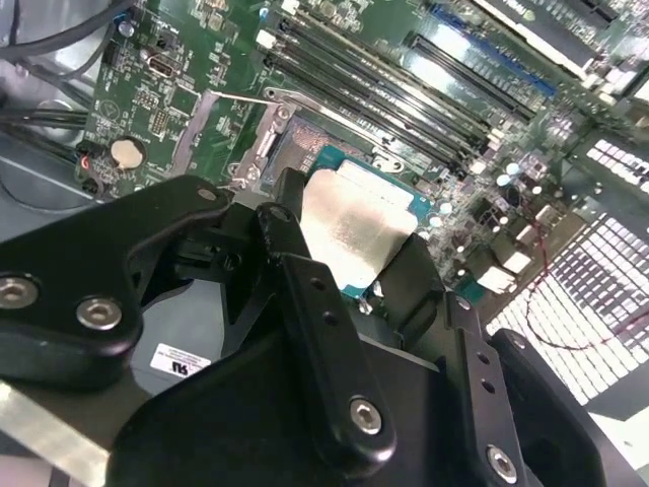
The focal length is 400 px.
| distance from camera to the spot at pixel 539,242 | 28.1cm |
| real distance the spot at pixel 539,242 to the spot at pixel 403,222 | 18.6cm |
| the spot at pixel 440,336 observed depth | 10.7cm |
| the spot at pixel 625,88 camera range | 24.4cm |
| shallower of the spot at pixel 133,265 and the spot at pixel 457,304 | the spot at pixel 133,265 |
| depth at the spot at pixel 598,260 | 23.6cm |
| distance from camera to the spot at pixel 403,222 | 14.3cm |
